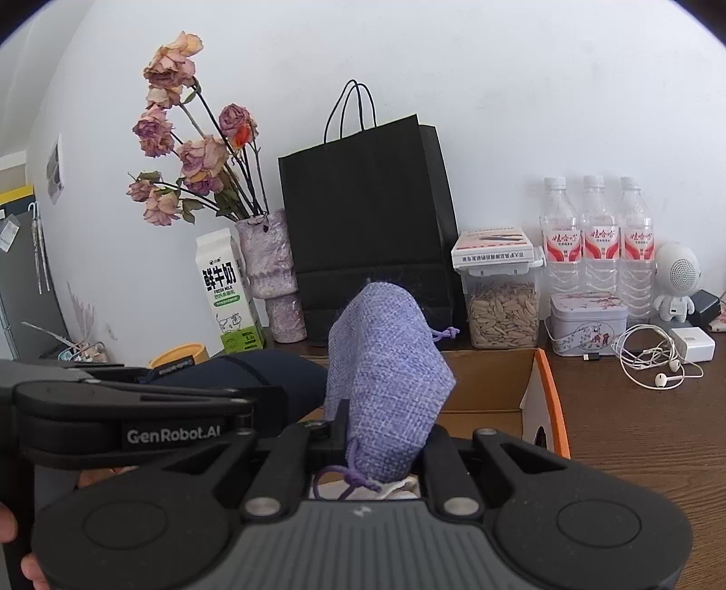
- Say which is more distant from the camera: point column 561, row 152 or point column 533, row 503.
- Point column 561, row 152, it's more distant.
- Locate a tin with one point. If it isn't there, say "none".
- column 586, row 318
- Find any box and give the pixel. If it isn't there, say "none".
- column 490, row 386
